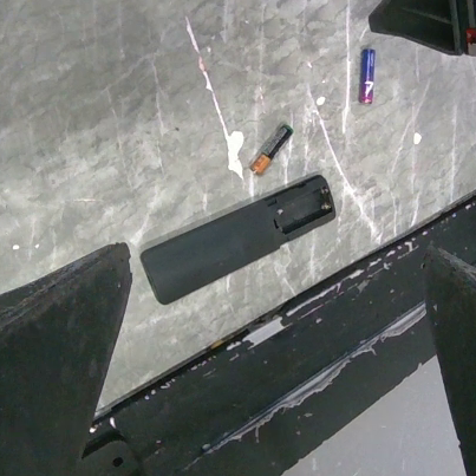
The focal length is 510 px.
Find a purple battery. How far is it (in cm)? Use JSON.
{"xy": [367, 52], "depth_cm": 41.5}
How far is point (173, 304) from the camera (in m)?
0.35
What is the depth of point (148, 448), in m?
0.34
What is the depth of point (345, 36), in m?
0.41
